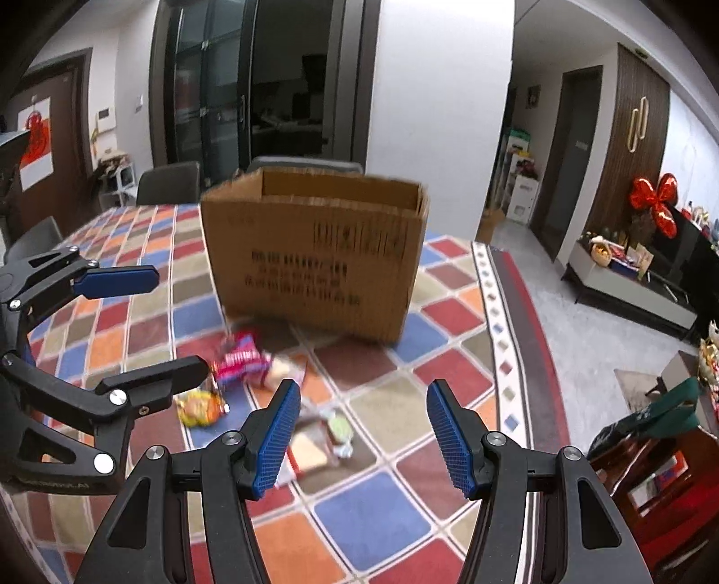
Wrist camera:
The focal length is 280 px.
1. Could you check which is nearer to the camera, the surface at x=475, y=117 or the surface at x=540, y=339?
The surface at x=540, y=339, I think.
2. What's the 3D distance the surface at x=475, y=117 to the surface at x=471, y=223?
I'd say 533 mm.
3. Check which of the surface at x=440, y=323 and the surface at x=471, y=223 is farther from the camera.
The surface at x=471, y=223 is further away.
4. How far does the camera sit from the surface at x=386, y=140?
It's about 1100 mm away.
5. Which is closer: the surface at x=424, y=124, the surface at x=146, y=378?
The surface at x=146, y=378 is closer.
